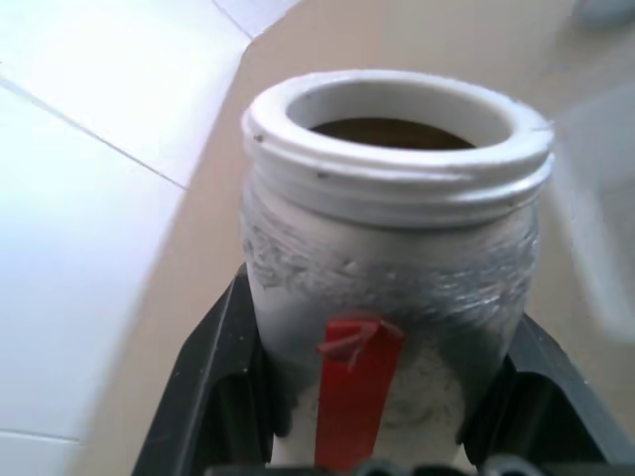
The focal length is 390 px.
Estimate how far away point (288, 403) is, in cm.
6.5
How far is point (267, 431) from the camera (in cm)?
6.8
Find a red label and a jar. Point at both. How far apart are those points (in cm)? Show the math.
Red label: pixel (338, 443), depth ~ 6.4 cm
Jar: pixel (431, 268), depth ~ 5.3 cm
Difference across the image ~ 3.2 cm
Depth difference = 6.4 - 5.3 = 1.1 cm
Straight-line distance = sqrt(difference across the image**2 + depth difference**2) = sqrt(3.2**2 + 1.1**2) = 3.4 cm
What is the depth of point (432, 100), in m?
0.062
